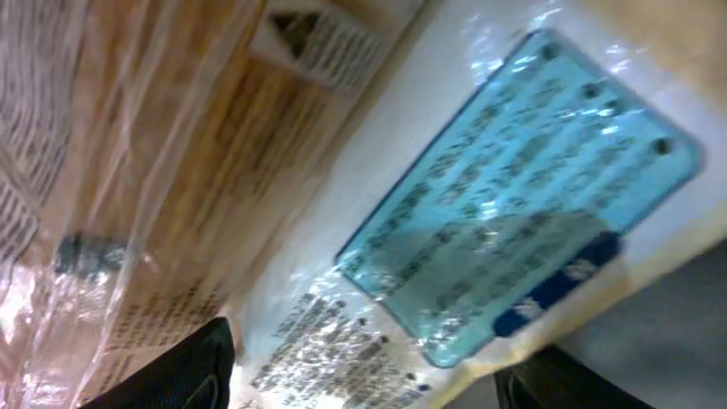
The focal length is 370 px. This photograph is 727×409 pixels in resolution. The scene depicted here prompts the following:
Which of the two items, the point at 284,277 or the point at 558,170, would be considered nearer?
the point at 558,170

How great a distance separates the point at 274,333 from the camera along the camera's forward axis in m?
0.09

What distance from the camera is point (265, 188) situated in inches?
2.79

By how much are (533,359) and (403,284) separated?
0.097ft

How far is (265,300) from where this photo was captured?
0.09 m

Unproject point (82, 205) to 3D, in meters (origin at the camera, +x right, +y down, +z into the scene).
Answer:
(-0.050, 0.000, 0.064)

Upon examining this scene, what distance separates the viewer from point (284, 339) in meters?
0.09

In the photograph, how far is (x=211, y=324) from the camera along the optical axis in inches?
3.39

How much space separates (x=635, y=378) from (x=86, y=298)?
121 millimetres

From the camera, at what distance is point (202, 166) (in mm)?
63

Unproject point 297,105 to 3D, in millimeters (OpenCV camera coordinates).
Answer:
(-11, -17, 62)

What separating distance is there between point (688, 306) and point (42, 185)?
0.417 ft

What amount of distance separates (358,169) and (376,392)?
54 mm

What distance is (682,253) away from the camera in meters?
0.06

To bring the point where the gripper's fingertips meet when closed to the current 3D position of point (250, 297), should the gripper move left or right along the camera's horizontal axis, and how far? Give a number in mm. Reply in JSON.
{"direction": "left", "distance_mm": 27}

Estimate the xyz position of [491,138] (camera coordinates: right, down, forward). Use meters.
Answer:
(0.021, -0.011, 0.062)

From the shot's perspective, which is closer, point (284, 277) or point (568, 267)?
point (568, 267)

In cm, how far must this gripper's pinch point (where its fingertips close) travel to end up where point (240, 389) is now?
3.8

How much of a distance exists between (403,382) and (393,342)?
1.1cm

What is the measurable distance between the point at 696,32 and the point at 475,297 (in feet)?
0.17

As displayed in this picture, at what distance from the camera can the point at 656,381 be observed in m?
0.08

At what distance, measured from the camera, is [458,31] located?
0.06 m

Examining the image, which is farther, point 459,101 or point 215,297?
point 215,297

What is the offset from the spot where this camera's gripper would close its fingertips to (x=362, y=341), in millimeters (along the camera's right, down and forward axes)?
(1, -3, -11)
